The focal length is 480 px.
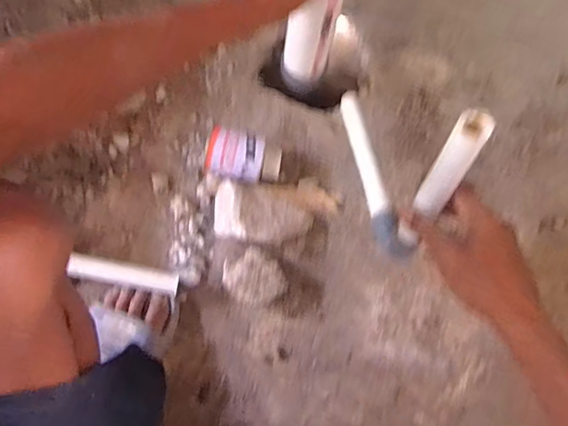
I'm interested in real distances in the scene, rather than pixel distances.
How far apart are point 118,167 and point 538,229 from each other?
0.626 m

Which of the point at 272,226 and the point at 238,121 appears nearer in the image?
the point at 272,226

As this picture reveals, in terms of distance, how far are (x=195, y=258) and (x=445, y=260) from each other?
0.376m

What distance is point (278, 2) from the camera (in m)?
0.421

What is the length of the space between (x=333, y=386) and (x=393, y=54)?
0.469 m

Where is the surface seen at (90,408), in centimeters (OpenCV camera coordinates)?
(-16.3, 16.4, 39.0)

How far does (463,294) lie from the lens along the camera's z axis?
15.86 inches

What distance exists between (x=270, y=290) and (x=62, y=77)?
408mm

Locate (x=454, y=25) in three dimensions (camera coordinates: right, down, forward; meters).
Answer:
(0.213, -0.236, 0.609)

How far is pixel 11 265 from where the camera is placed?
24.0 centimetres

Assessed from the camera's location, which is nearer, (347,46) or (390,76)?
(390,76)

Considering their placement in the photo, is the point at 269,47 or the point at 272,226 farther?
the point at 269,47

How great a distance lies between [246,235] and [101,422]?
0.298 metres

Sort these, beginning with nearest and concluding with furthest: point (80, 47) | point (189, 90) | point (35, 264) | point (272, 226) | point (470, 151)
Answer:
point (35, 264), point (80, 47), point (470, 151), point (272, 226), point (189, 90)

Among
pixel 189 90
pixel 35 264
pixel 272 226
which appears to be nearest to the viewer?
pixel 35 264

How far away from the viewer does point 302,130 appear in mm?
731

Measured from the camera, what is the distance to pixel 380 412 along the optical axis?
65.1 cm

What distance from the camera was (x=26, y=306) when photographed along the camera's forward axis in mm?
250

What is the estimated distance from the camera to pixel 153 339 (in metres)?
0.616

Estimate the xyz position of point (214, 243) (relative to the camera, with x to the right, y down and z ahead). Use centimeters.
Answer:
(-10.2, 4.4, 68.7)

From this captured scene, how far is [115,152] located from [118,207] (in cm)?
8.2

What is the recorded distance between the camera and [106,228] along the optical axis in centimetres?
69.0

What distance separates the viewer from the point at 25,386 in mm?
273
